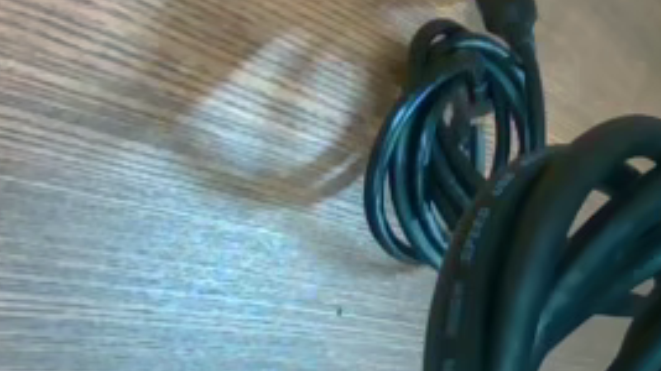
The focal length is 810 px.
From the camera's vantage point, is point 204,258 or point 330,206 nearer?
point 204,258

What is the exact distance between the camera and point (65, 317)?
22.6 centimetres

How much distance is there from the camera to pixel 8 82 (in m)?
0.206

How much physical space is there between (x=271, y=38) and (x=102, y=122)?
0.059m

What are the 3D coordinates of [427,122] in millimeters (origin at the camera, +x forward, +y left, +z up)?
(267, -33, 21)

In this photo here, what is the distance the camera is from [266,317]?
272 millimetres

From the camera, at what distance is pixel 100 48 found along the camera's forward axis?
8.60 inches

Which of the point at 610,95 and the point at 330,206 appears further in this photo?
the point at 610,95

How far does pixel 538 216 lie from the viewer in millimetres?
96

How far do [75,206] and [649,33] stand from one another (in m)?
0.324

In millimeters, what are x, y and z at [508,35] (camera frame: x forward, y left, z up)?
(287, -65, 55)

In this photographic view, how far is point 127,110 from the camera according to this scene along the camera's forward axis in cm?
22.7

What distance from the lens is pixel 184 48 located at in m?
0.234

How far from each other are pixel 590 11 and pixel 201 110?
21.8 centimetres

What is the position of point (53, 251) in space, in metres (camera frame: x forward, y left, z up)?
(0.221, 0.069, -0.017)

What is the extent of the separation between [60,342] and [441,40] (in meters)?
0.151

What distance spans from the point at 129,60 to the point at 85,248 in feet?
0.167

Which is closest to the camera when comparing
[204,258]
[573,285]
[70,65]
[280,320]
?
[573,285]

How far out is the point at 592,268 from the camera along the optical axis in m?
0.100

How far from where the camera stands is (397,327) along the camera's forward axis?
0.319 meters

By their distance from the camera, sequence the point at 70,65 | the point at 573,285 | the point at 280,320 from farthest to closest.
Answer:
the point at 280,320
the point at 70,65
the point at 573,285

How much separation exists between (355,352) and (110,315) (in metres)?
0.102

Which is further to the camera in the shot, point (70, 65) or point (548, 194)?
point (70, 65)
